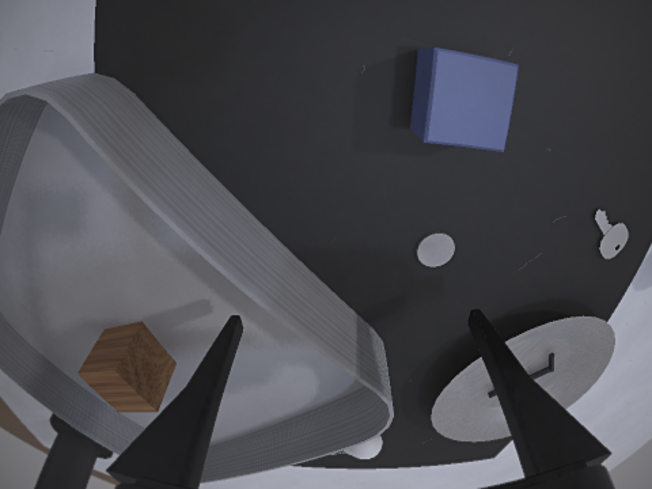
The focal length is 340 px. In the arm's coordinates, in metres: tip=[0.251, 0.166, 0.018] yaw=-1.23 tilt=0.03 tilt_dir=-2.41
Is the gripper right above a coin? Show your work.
Coin: pixel (435, 249)
Where the gripper would land: (353, 283)
Gap right in the image ~ 0.038 m
Gap up in the image ~ 0.020 m
Image right, in the arm's axes = (cos(yaw), sin(yaw)) = (cos(-1.23), sin(-1.23)) = (0.334, -0.942)
Image up, in the arm's axes = (-sin(yaw), cos(yaw)) = (0.942, 0.334)
Move = gap right * image right + gap up * image up = 0.038 * (0.334, -0.942) + 0.020 * (0.942, 0.334) = (0.032, -0.029) m
Target = tip + move = (0.251, 0.166) + (0.032, -0.029) = (0.283, 0.137) m
Distance to move = sqrt(0.032**2 + (-0.029)**2) = 0.043 m
Lined up (within 0.02 m)? 0.043 >= 0.02, so no
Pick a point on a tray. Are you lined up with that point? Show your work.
Tray: pixel (127, 266)
Where the gripper would land: (353, 283)
Gap right in the image ~ -0.120 m
Gap up in the image ~ 0.014 m
Image right, in the arm's axes = (cos(yaw), sin(yaw)) = (cos(-1.23), sin(-1.23)) = (0.334, -0.942)
Image up, in the arm's axes = (-sin(yaw), cos(yaw)) = (0.942, 0.334)
Move = gap right * image right + gap up * image up = -0.120 * (0.334, -0.942) + 0.014 * (0.942, 0.334) = (-0.027, 0.118) m
Target = tip + move = (0.251, 0.166) + (-0.027, 0.118) = (0.224, 0.284) m
Distance to move = sqrt((-0.027)**2 + 0.118**2) = 0.121 m
Lined up (within 0.02 m)? 0.121 >= 0.02, so no
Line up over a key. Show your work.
Key: pixel (610, 235)
Where the gripper would land: (353, 283)
Gap right in the image ~ 0.147 m
Gap up in the image ~ 0.025 m
Image right, in the arm's axes = (cos(yaw), sin(yaw)) = (cos(-1.23), sin(-1.23)) = (0.334, -0.942)
Image up, in the arm's axes = (-sin(yaw), cos(yaw)) = (0.942, 0.334)
Move = gap right * image right + gap up * image up = 0.147 * (0.334, -0.942) + 0.025 * (0.942, 0.334) = (0.073, -0.130) m
Target = tip + move = (0.251, 0.166) + (0.073, -0.130) = (0.324, 0.036) m
Distance to move = sqrt(0.073**2 + (-0.130)**2) = 0.149 m
Lined up before moving (within 0.02 m)? 0.149 >= 0.02, so no
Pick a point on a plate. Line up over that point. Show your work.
Plate: pixel (569, 381)
Where the gripper would land: (353, 283)
Gap right in the image ~ 0.173 m
Gap up in the image ~ -0.104 m
Image right, in the arm's axes = (cos(yaw), sin(yaw)) = (cos(-1.23), sin(-1.23)) = (0.334, -0.942)
Image up, in the arm's axes = (-sin(yaw), cos(yaw)) = (0.942, 0.334)
Move = gap right * image right + gap up * image up = 0.173 * (0.334, -0.942) + (-0.104) * (0.942, 0.334) = (-0.040, -0.198) m
Target = tip + move = (0.251, 0.166) + (-0.040, -0.198) = (0.211, -0.032) m
Distance to move = sqrt((-0.040)**2 + (-0.198)**2) = 0.202 m
Lined up before moving (within 0.02 m)? 0.202 >= 0.02, so no
